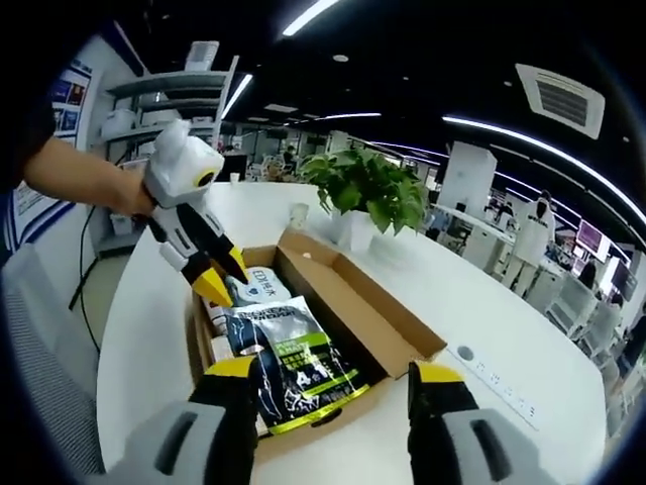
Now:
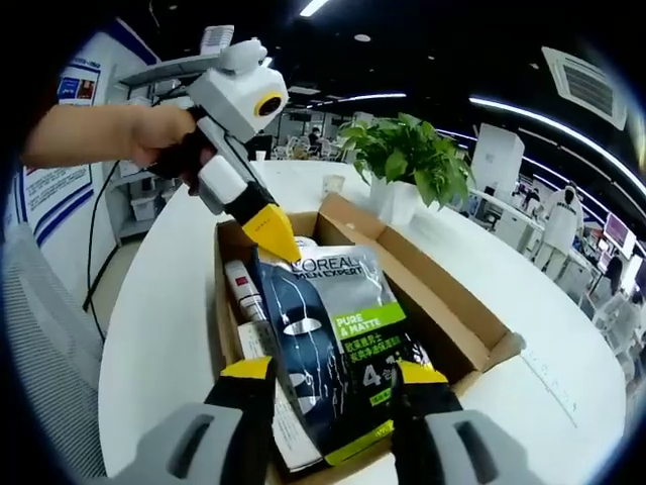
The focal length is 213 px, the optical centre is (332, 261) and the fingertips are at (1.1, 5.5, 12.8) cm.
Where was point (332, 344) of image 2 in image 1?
[273, 359]
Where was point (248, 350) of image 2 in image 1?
[219, 355]
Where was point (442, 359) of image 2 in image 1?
[365, 367]
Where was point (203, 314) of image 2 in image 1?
[183, 329]
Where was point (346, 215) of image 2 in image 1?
[303, 247]
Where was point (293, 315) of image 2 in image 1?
[246, 343]
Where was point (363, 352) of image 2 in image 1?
[296, 363]
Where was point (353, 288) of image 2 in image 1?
[288, 324]
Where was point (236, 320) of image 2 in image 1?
[210, 335]
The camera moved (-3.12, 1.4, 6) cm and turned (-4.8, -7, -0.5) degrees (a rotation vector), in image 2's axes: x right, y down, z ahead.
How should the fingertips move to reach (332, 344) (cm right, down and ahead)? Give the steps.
Same point in image 1: (273, 359)
Lens distortion: too large to triangulate
Depth by eye: about 13.6 cm
Right of the camera: about 0.0 cm
Down from the camera: about 5.5 cm
Offset = (right, down, depth) - fingertips = (0.0, 5.5, 13.6) - (1.1, 5.5, 12.8) = (-1.1, 0.0, 0.8) cm
If I closed now, would that point be between the fingertips? maybe
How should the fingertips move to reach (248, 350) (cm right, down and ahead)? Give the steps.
Same point in image 1: (219, 355)
Lens distortion: too large to triangulate
Depth by eye: about 13.9 cm
Right of the camera: about -6.2 cm
Down from the camera: about 6.5 cm
Offset = (right, down, depth) - fingertips = (-6.2, 6.5, 13.9) - (1.1, 5.5, 12.8) = (-7.3, 1.0, 1.1) cm
If I closed now, would that point be between the fingertips? no
